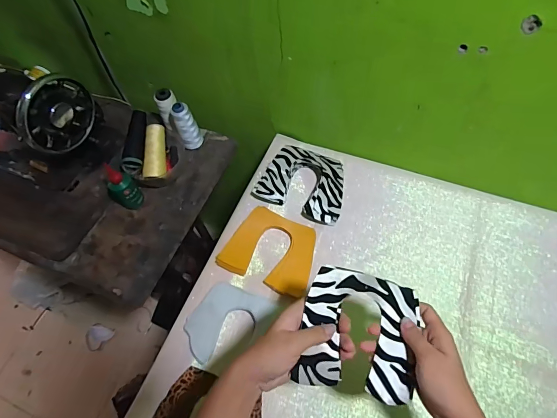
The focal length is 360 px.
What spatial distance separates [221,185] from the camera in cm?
116.9

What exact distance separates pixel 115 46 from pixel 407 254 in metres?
0.731

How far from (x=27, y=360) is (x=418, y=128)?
5.111ft

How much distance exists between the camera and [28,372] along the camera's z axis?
53.44 inches

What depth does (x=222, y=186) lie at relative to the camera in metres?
1.168

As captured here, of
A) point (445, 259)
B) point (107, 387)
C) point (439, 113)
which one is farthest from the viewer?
point (107, 387)

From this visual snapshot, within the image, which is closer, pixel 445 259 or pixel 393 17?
pixel 393 17

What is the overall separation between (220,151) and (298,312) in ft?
1.518

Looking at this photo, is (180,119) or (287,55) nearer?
(287,55)

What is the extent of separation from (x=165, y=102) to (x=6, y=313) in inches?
50.83

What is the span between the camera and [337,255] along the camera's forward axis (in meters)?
0.634

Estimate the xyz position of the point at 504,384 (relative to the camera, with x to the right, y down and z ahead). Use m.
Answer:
(0.326, 0.249, 0.526)

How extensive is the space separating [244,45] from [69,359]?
1.297m

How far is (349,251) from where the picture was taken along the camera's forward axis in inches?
25.07

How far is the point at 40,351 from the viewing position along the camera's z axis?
138.6cm

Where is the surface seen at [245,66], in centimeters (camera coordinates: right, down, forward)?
(-6.4, -28.2, 68.1)

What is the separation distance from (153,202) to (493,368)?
64.6cm

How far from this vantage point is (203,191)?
0.742 meters

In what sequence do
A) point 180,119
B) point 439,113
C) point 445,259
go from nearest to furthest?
1. point 439,113
2. point 445,259
3. point 180,119

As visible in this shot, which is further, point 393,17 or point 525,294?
point 525,294

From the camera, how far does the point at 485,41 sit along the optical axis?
431mm

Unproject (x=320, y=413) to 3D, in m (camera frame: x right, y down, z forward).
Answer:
(0.061, 0.287, 0.535)

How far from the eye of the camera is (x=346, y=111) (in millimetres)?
618
